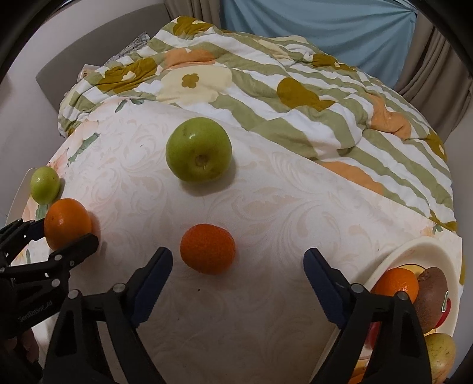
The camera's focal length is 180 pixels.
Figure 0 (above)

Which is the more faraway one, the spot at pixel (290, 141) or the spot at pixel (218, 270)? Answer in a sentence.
Given the spot at pixel (290, 141) and the spot at pixel (218, 270), the farther one from the lens is the spot at pixel (290, 141).
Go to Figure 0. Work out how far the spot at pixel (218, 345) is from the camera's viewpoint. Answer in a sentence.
The estimated depth of the spot at pixel (218, 345) from the camera is 10.1 centimetres.
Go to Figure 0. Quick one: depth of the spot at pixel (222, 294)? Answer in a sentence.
The spot at pixel (222, 294) appears at a camera distance of 11.7 centimetres.
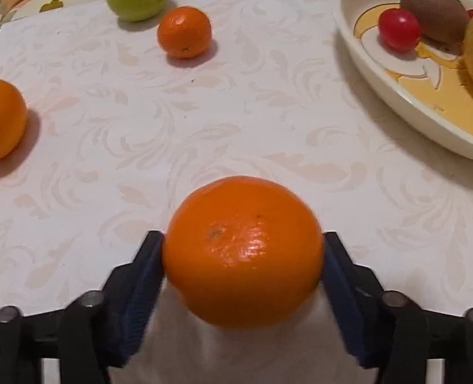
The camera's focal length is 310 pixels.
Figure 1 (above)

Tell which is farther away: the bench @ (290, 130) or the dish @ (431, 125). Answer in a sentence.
Comparing the dish @ (431, 125) and the bench @ (290, 130), the more distant object is the bench.
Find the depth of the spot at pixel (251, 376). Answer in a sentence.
The spot at pixel (251, 376) appears at a camera distance of 11.3 centimetres.
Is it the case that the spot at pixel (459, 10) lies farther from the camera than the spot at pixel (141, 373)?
Yes
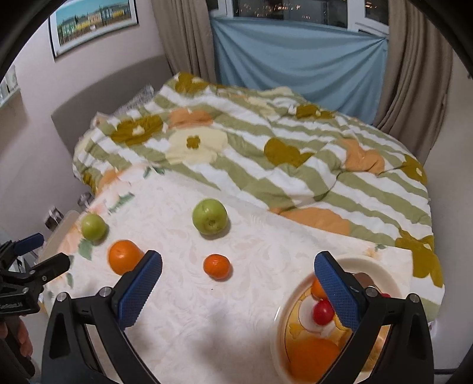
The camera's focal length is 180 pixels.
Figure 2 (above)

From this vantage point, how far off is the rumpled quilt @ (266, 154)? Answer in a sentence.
The range from the camera to the rumpled quilt @ (266, 154) is 64.1 centimetres.
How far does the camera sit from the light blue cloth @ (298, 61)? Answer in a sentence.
The range from the camera to the light blue cloth @ (298, 61) is 95.1 centimetres.
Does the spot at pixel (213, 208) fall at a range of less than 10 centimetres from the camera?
No
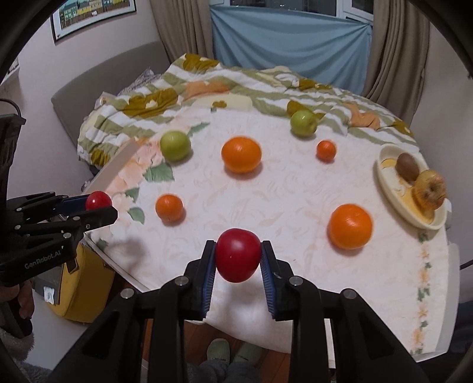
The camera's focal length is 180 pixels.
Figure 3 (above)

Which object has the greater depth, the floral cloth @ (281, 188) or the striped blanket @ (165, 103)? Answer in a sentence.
Comparing the floral cloth @ (281, 188) with the striped blanket @ (165, 103), the object at greater depth is the striped blanket.
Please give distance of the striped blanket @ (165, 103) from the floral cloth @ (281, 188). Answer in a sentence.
Measured in 3D, the distance from the striped blanket @ (165, 103) to the floral cloth @ (281, 188) is 92.8 centimetres.
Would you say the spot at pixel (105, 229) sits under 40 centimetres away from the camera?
Yes
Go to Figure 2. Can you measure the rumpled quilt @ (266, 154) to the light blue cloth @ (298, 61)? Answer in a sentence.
The actual distance between the rumpled quilt @ (266, 154) and the light blue cloth @ (298, 61) is close to 94.4 centimetres.
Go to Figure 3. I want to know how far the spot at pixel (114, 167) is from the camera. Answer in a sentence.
The camera sees the spot at pixel (114, 167) at a depth of 28.1 centimetres.
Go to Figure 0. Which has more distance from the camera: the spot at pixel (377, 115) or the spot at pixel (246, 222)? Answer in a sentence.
In terms of distance to the camera, between the spot at pixel (246, 222) and the spot at pixel (377, 115) the larger belongs to the spot at pixel (377, 115).
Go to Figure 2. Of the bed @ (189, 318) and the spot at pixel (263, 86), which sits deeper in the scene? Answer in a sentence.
Of the pair the bed @ (189, 318) and the spot at pixel (263, 86), the one farther out is the spot at pixel (263, 86).
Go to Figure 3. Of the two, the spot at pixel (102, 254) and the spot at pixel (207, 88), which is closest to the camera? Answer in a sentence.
Between the spot at pixel (102, 254) and the spot at pixel (207, 88), the one closer to the camera is the spot at pixel (102, 254).
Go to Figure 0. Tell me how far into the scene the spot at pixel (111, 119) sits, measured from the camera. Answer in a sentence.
From the lens, the spot at pixel (111, 119) is about 21.6 centimetres away.
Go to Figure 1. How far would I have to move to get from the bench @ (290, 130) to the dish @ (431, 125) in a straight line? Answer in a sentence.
The real-world distance between the bench @ (290, 130) and the dish @ (431, 125) is approximately 7.5 centimetres.
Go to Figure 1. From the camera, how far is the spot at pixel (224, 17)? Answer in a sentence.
The spot at pixel (224, 17) has a depth from the camera of 21.2 centimetres.
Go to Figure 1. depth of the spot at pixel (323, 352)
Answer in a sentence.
From the lens, the spot at pixel (323, 352) is about 11.5 centimetres away.
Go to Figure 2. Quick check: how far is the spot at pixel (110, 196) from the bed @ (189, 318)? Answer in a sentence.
Measured in 3D, the distance from the spot at pixel (110, 196) to the bed @ (189, 318) is 32.2 centimetres.
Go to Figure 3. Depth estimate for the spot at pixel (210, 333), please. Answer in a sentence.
Measured from the camera, the spot at pixel (210, 333) is 70.9 centimetres away.
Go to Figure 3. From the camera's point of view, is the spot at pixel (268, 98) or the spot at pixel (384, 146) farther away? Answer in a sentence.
For the spot at pixel (384, 146) versus the spot at pixel (268, 98), the deeper object is the spot at pixel (268, 98).
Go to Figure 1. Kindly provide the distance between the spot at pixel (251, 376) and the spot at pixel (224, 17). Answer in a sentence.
The straight-line distance between the spot at pixel (251, 376) and the spot at pixel (224, 17) is 23.6 centimetres.
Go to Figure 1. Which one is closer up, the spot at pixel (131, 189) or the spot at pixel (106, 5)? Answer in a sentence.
Of the spot at pixel (131, 189) and the spot at pixel (106, 5), nearest the camera position is the spot at pixel (131, 189).
